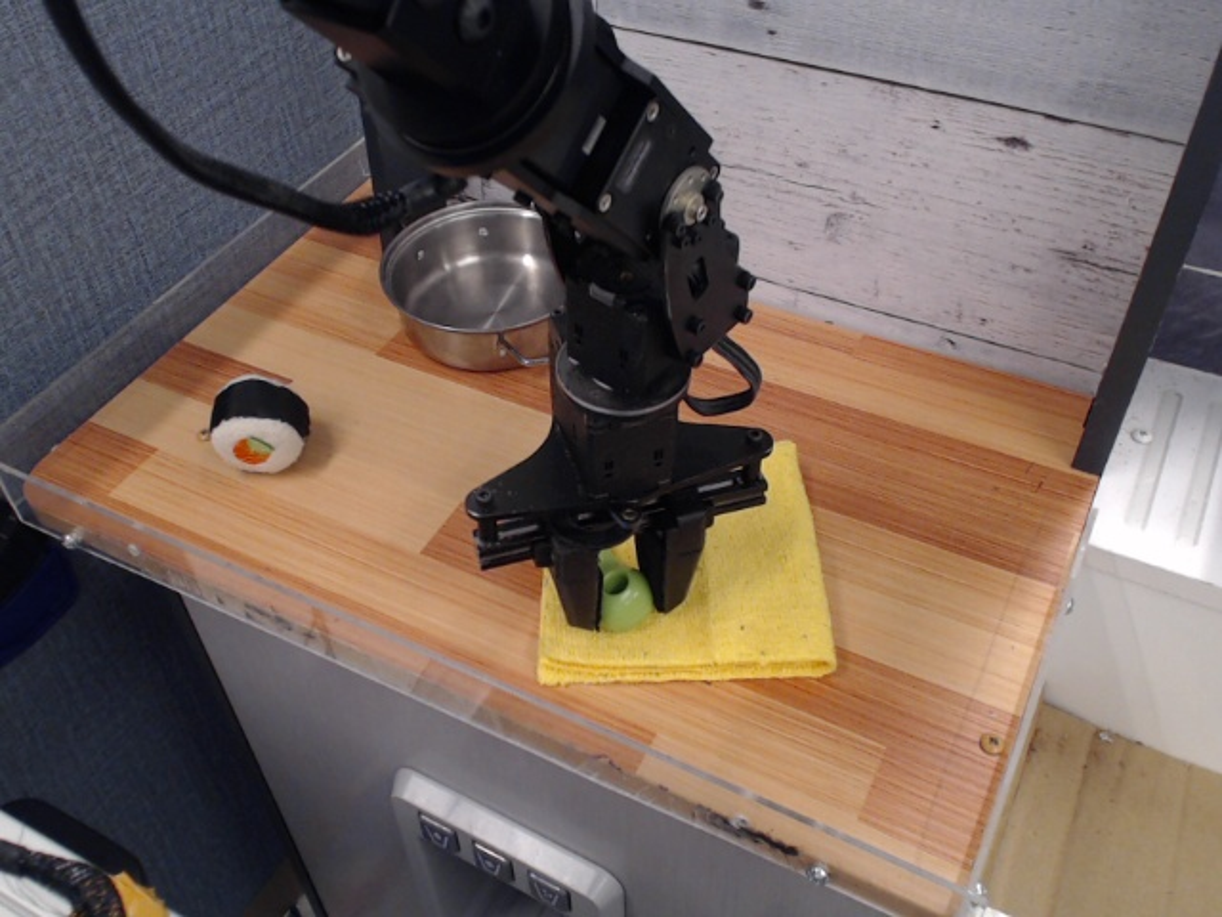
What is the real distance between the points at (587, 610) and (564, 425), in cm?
6.7
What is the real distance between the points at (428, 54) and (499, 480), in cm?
19.5
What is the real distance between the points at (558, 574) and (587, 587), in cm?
1.5
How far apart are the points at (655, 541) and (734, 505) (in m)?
0.032
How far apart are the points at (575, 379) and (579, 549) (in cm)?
6.4
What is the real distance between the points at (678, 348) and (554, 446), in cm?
7.7
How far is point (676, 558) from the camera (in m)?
0.393
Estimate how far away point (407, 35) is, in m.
0.185
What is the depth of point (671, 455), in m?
0.360
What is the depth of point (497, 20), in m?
0.201
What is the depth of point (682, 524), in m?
0.382
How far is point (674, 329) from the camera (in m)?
0.311
